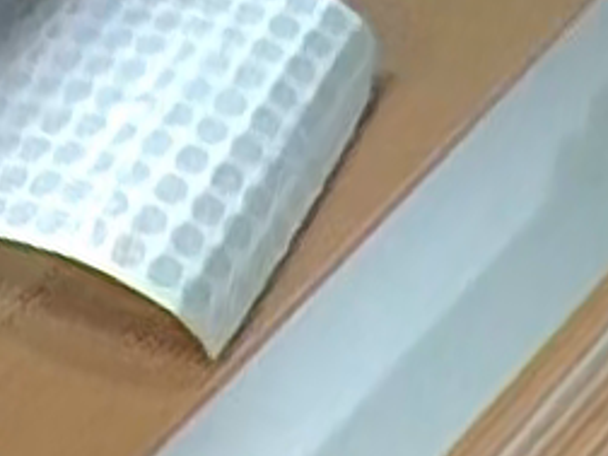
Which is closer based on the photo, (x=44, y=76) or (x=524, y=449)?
(x=524, y=449)

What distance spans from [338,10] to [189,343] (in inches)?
4.81

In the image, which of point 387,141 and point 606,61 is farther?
point 606,61

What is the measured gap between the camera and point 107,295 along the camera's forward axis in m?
0.43

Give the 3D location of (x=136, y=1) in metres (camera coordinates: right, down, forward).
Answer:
(-0.054, -0.073, 0.504)

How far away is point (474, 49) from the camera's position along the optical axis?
0.92 meters

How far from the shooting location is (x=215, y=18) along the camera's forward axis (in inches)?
19.09

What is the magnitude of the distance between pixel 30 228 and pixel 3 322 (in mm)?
29

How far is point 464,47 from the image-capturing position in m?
0.91

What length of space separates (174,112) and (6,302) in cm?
7.3

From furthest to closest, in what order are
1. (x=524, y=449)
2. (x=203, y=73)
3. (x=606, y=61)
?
(x=606, y=61)
(x=203, y=73)
(x=524, y=449)

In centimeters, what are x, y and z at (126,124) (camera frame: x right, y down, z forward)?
(-5.2, -3.0, 46.1)

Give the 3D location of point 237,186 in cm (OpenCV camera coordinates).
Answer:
(-1.9, -1.2, 44.8)

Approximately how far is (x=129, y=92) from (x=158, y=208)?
1.84 inches

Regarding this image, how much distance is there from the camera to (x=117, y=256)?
0.43 metres

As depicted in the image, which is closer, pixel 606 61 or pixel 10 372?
pixel 10 372

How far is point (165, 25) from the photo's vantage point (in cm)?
48.7

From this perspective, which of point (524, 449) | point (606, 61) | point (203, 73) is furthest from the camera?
point (606, 61)

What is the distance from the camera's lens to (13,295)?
0.44 m

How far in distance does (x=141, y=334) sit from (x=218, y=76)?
3.42 inches

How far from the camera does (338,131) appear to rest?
480 mm

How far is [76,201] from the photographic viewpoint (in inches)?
17.31

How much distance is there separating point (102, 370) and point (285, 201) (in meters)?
0.07
